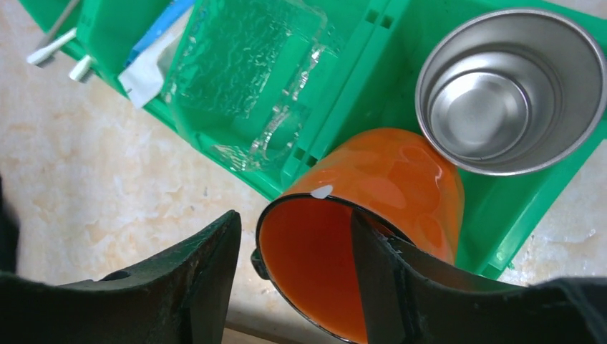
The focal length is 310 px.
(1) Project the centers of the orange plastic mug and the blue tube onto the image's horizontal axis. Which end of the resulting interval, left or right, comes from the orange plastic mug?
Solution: Right.
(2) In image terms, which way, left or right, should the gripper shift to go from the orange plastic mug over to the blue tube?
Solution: Left.
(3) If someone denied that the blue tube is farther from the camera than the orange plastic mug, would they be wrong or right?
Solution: Wrong.
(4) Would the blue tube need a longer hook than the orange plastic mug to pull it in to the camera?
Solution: Yes.
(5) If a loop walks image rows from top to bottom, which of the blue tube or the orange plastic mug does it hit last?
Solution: The orange plastic mug.
